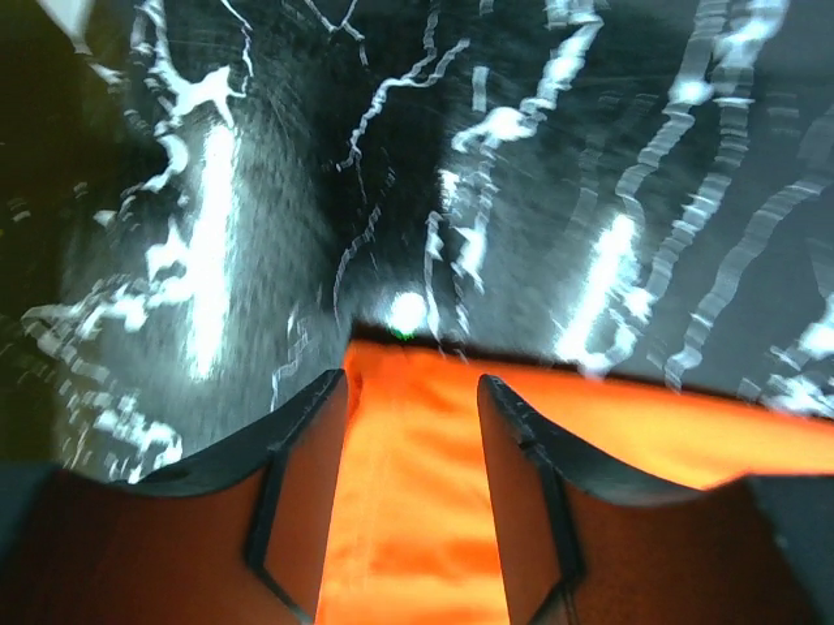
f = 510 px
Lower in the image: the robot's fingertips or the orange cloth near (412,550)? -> The orange cloth near (412,550).
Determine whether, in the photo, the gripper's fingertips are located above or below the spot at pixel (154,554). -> Above.
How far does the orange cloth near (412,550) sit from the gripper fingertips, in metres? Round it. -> 0.11 metres.
